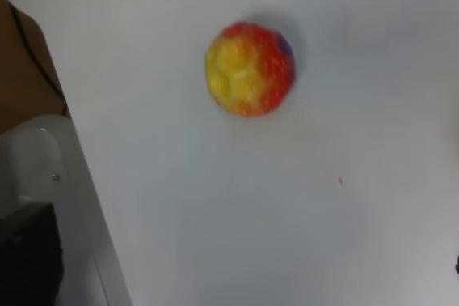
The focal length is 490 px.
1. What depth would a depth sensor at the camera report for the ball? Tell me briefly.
The range from the camera to the ball is 329 millimeters.
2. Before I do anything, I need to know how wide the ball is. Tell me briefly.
The width across the ball works out to 64 millimeters.
